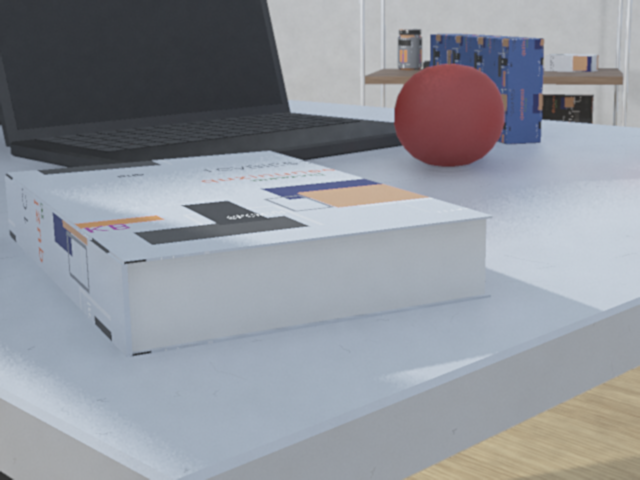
**Question:** What's the camera's distance to the spot at pixel (318, 244)? Give it in millimeters. Digits only.
**Answer:** 376

**Question:** What's the z-distance of the book at (239, 246) from the camera? Give it in millimeters. Digits only.
**Answer:** 361

**Question:** Along the optical axis, what's the offset from the laptop at (156, 85) to the spot at pixel (465, 7)? Give it in millimeters. Digits only.
**Answer:** 3184

